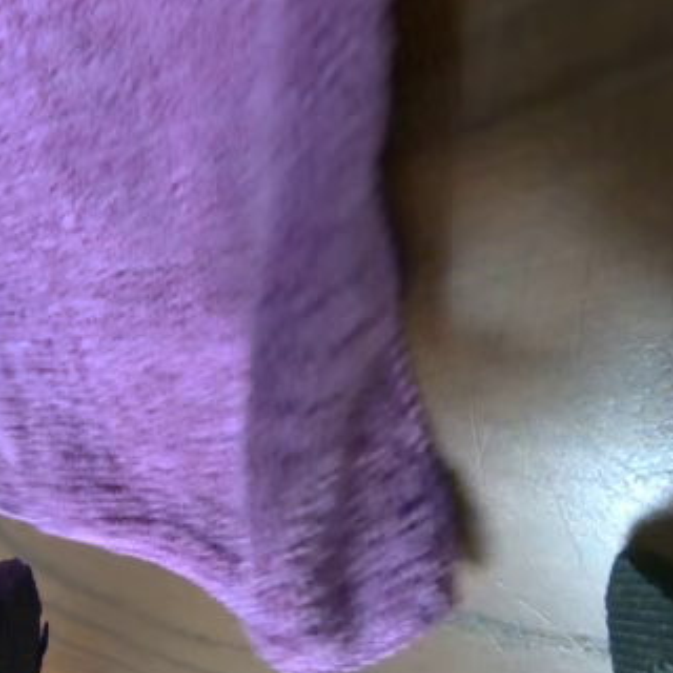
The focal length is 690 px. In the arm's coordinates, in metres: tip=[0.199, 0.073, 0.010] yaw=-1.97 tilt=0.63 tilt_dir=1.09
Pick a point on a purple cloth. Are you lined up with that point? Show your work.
Purple cloth: at (62, 223)
Going straight down, the gripper lands at: (394, 526)
Gap right in the image ≈ -0.077 m
Gap up in the image ≈ 0.041 m
Image right, in the arm's axes = (cos(yaw), sin(yaw)) = (cos(-1.97), sin(-1.97)) = (-0.389, -0.921)
Image up, in the arm's axes = (-sin(yaw), cos(yaw)) = (0.921, -0.389)
Move = gap right · image right + gap up · image up = -0.077 · (-0.389, -0.921) + 0.041 · (0.921, -0.389) = (0.068, 0.055) m
New position = tip + move = (0.199, 0.073) + (0.068, 0.055) = (0.267, 0.128) m
Distance to move = √(0.068² + 0.055²) = 0.087 m
Lined up (within 0.02 m)? 0.087 ≥ 0.02, so no
